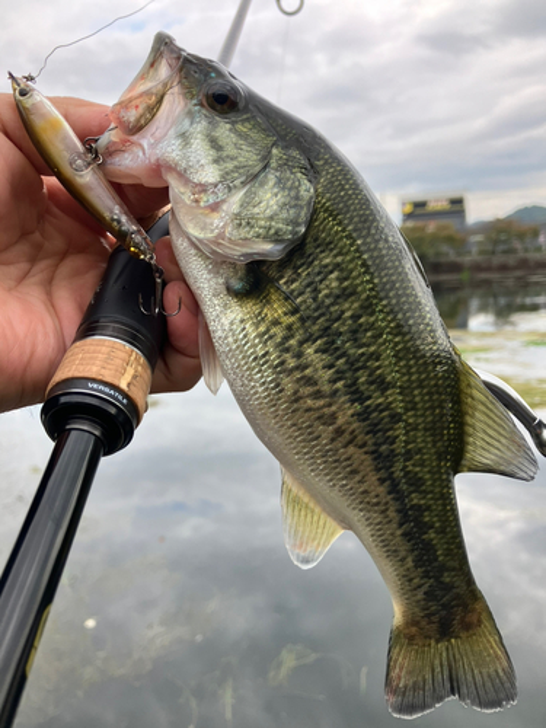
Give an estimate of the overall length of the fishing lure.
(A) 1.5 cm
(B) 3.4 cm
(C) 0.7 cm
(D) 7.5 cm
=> D
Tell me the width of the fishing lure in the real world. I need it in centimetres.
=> 1.4 cm
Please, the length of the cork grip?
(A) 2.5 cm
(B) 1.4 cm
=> A
